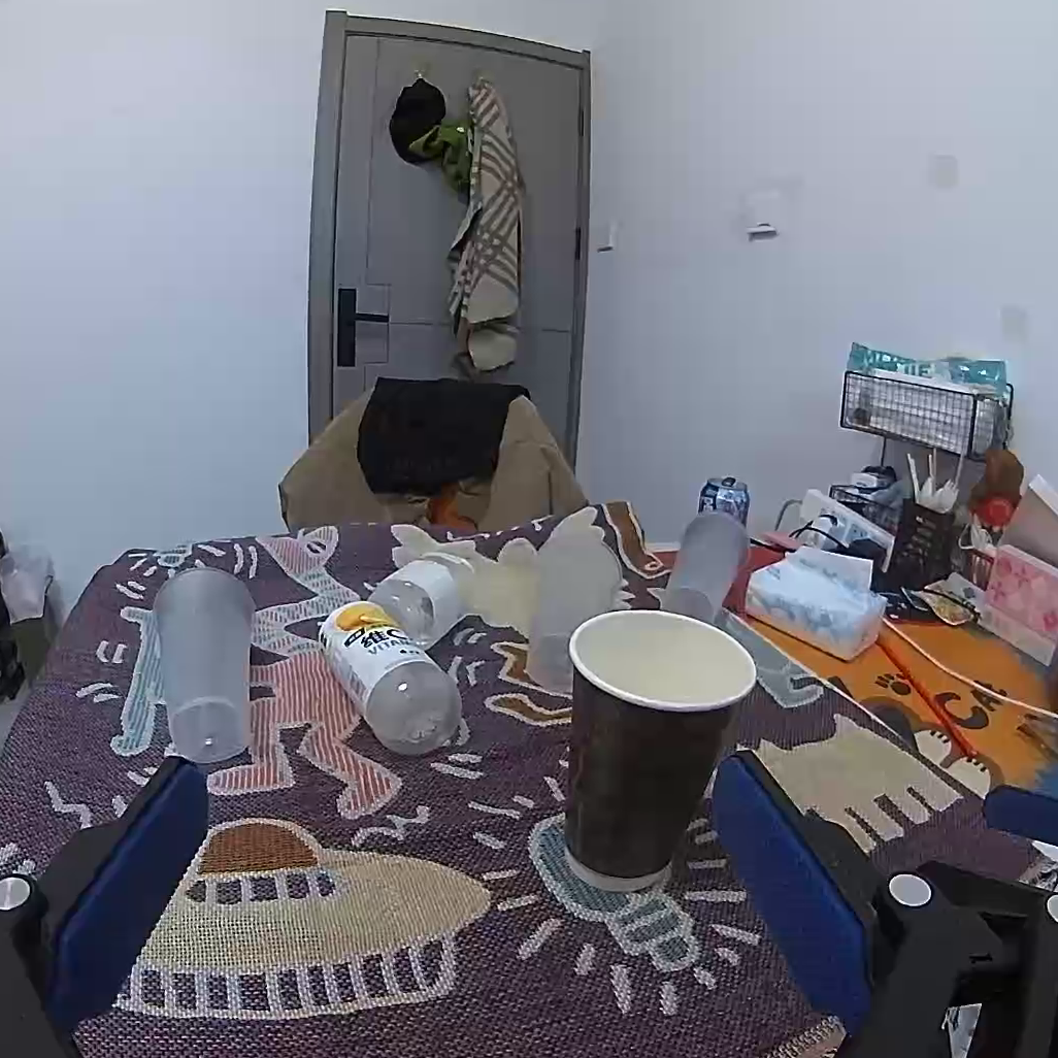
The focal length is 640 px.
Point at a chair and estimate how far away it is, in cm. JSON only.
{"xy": [334, 468], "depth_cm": 123.6}
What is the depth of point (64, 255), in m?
1.408
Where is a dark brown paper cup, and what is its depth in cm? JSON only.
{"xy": [639, 748], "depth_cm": 25.4}
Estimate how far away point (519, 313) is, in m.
1.899
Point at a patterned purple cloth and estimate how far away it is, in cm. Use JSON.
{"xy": [418, 1005], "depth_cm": 23.8}
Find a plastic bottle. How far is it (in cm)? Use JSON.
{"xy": [392, 681], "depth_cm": 40.3}
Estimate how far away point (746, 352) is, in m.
1.291
